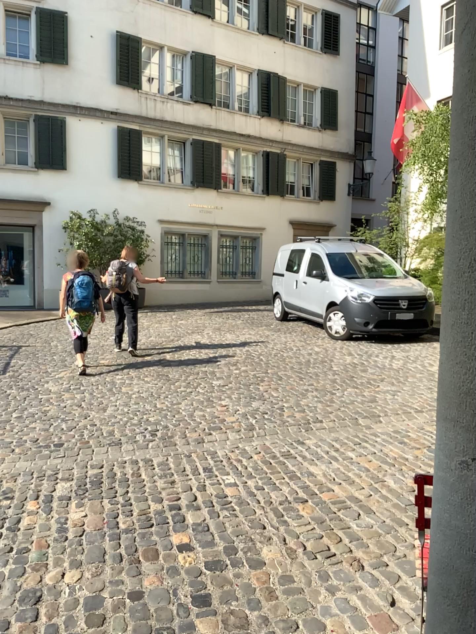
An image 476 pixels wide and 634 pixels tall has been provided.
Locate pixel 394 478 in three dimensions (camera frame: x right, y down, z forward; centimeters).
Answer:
(102, 107, 349)

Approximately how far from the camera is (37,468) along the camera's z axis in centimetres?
372

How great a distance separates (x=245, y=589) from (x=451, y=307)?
177 centimetres

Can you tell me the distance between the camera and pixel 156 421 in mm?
4742

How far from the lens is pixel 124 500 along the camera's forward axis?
3244 mm

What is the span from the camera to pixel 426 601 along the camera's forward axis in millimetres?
1220

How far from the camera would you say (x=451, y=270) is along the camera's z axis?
1.13 meters

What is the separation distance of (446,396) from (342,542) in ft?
5.97

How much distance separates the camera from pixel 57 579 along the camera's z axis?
244 cm

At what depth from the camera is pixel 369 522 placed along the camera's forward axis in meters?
2.89

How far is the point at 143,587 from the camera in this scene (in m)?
2.37

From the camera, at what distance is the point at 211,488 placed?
135 inches

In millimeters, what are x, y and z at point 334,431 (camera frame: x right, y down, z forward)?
(804, 974, 4461)

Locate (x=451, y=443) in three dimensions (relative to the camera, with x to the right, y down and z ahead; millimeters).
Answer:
(456, 276, 1141)

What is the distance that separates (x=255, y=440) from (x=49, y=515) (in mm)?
1728

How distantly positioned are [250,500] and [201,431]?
1.35 m
